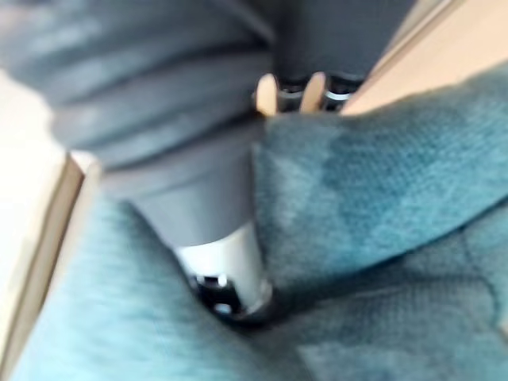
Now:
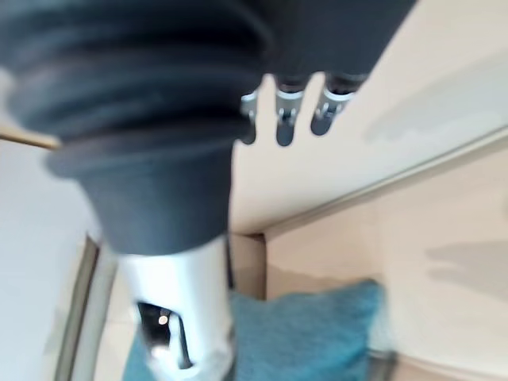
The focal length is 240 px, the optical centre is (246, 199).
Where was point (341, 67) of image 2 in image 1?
on the gripper
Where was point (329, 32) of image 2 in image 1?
on the gripper
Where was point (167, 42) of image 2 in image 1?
on the gripper
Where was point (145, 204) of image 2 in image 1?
moved
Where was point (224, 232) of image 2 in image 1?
on the gripper
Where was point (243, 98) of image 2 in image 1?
on the gripper
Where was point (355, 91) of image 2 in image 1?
on the gripper
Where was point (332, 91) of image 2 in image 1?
on the gripper
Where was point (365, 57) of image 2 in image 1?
on the gripper
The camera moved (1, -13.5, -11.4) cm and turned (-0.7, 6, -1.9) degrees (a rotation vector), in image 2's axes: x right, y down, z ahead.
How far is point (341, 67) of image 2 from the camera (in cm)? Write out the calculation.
Same point in image 1: it moves with the camera, so can't triangulate
Depth by eye: about 8.2 cm
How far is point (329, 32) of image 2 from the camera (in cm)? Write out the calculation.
Same point in image 1: it moves with the camera, so can't triangulate
Depth by eye: about 6.6 cm
